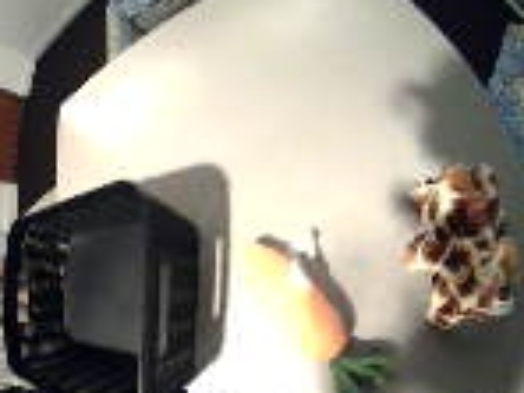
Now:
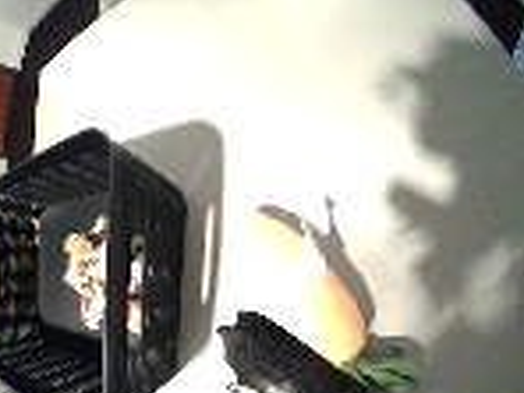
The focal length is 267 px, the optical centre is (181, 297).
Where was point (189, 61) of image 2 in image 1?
[196, 109]
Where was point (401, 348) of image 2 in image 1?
[380, 348]
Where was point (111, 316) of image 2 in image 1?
[146, 332]
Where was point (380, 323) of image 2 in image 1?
[361, 328]
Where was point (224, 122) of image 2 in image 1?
[230, 163]
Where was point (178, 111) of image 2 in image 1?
[190, 153]
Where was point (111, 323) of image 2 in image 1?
[146, 337]
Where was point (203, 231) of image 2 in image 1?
[213, 260]
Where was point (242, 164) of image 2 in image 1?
[244, 202]
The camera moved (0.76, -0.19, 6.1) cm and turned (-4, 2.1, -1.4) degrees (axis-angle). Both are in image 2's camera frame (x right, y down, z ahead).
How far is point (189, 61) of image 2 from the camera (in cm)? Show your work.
Same point in image 1: (196, 109)
Lens distortion: too large to triangulate
Depth by eye ≈ 29.5 cm
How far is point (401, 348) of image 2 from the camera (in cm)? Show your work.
Same point in image 1: (380, 348)
Lens distortion: too large to triangulate
Depth by eye ≈ 20.0 cm
